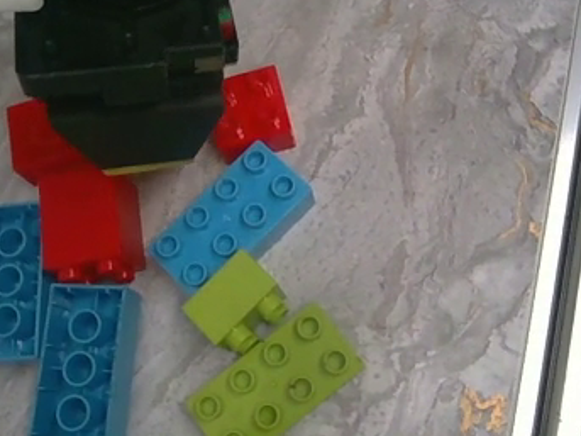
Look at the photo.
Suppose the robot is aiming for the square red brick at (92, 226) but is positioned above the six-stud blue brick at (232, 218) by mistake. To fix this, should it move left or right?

left

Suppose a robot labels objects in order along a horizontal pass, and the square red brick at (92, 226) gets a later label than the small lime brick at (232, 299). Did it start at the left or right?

right

